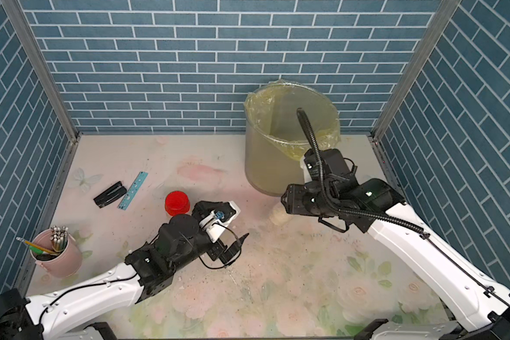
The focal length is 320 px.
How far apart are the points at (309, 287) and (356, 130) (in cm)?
70.0
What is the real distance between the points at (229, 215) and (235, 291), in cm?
33.6
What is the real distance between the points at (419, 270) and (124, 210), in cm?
80.6
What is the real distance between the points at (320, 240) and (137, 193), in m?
0.599
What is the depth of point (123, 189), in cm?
104.6
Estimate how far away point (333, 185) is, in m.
0.567
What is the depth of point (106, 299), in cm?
51.1
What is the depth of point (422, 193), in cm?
102.1
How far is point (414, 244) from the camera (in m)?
0.466
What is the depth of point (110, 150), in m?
1.186
